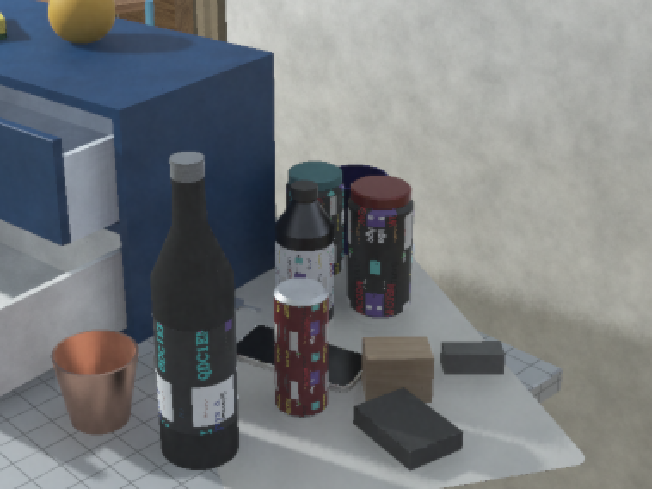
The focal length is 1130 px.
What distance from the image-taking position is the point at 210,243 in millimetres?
996

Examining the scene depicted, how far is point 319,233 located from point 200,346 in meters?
0.289

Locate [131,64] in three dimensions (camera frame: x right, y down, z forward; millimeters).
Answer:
(-223, -207, 1281)

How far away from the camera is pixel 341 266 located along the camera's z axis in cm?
141.7

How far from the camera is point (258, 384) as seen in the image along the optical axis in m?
1.202

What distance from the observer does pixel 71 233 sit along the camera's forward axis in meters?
1.163

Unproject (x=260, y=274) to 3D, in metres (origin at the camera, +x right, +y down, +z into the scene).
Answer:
(-0.082, 0.038, 1.419)

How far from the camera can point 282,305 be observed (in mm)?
1095

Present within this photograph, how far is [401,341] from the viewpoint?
3.882 ft

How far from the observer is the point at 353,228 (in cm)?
129.1

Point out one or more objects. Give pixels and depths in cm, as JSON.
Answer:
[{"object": "can", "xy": [301, 346], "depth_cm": 110.9}, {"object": "jar", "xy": [379, 247], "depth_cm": 128.4}, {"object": "block", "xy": [472, 357], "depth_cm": 121.9}, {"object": "box", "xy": [408, 427], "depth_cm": 110.4}]

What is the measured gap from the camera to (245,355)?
4.057 feet
